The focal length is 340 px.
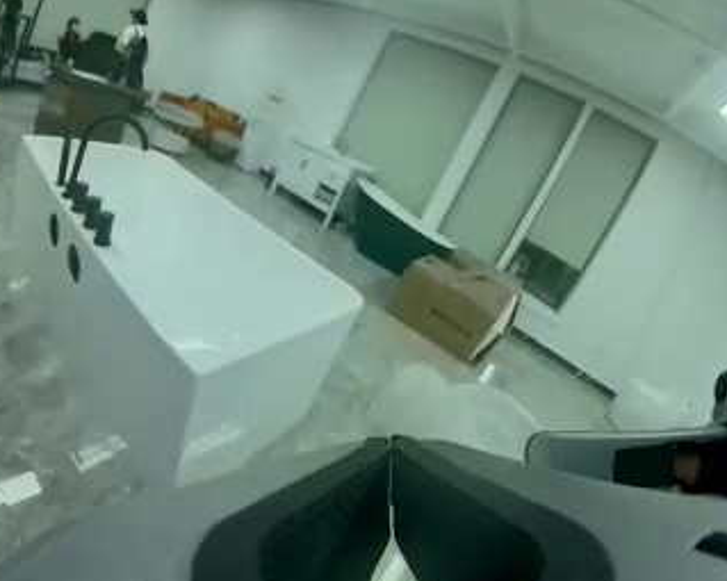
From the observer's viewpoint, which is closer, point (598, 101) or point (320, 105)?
point (598, 101)

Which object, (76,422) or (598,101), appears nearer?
(76,422)

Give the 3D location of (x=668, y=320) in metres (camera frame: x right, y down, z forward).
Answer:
(3.183, 0.353, 2.881)

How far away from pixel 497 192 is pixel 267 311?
124.10 inches

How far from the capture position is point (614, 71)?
8.346 feet

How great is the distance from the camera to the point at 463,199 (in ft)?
12.378

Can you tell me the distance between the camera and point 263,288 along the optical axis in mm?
1366

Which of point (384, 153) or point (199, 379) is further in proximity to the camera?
point (384, 153)

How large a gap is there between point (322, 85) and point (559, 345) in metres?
4.368

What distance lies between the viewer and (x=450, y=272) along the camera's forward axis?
2.569m

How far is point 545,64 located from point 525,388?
3375 mm

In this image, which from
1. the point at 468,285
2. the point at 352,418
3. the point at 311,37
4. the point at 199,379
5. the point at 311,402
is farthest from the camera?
the point at 311,37

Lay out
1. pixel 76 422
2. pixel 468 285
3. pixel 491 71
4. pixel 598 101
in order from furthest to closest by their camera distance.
pixel 491 71, pixel 598 101, pixel 468 285, pixel 76 422

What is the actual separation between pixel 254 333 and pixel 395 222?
85.90 inches

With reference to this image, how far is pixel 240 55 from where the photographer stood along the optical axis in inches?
181.13

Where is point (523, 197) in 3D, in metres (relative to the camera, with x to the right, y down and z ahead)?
(1.751, -1.019, 3.480)

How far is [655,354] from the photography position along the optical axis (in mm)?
2981

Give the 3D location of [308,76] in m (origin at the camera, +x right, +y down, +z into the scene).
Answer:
(-0.771, -2.932, 4.208)

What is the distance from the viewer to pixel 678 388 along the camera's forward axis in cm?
288.6

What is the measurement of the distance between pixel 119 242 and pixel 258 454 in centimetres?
126.1

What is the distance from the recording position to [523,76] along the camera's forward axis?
3226mm

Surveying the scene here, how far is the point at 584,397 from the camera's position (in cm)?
286.2

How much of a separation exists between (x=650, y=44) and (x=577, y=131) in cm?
124.2
